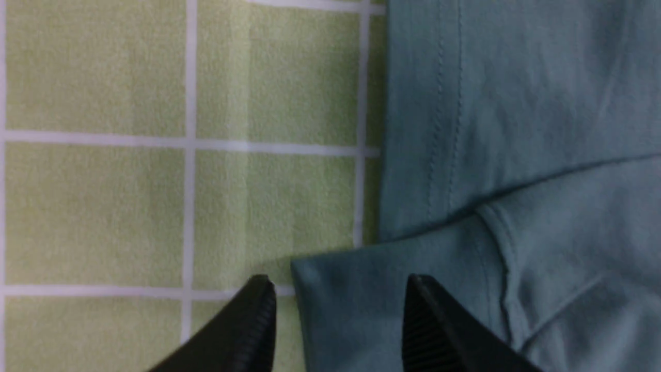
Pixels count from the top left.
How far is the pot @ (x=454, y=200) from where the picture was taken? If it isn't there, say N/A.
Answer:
N/A
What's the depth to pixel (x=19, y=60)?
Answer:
Roughly 0.122 m
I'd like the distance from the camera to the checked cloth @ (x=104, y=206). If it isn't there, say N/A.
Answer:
Roughly 0.126 m
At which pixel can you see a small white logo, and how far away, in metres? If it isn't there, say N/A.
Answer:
N/A
